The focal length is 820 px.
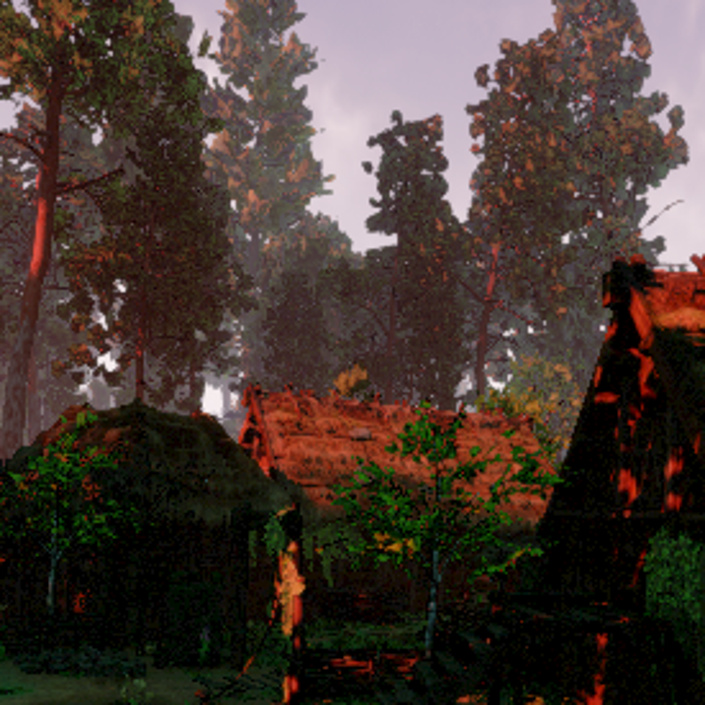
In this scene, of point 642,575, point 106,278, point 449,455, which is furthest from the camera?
point 106,278

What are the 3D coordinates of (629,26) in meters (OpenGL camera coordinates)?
(26.00, 29.27, -80.14)

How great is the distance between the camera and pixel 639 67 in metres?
83.3

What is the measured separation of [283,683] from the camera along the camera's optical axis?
16358 mm

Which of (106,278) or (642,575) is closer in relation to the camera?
(642,575)

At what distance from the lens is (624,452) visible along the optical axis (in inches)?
569

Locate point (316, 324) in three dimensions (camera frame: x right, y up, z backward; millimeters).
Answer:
(-2823, 1955, -75002)

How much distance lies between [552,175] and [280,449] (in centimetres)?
5188

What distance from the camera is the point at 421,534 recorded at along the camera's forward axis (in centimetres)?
1334

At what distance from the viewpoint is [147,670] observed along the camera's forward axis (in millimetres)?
17597

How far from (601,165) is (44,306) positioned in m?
52.3

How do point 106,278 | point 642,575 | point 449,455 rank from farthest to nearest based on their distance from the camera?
point 106,278
point 449,455
point 642,575

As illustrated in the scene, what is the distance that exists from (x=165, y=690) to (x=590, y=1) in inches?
3315

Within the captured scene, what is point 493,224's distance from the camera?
75550 millimetres

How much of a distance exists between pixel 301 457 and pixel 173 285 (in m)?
35.1

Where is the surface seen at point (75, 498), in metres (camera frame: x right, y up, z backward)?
(-6.99, -3.88, -21.58)

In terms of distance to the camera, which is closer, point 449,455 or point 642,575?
point 642,575

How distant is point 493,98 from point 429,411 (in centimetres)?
4894

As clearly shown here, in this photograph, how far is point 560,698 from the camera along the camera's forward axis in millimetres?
15005

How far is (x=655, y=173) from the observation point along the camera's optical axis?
246 ft

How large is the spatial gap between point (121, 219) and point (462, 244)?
27832mm

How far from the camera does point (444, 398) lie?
229 feet
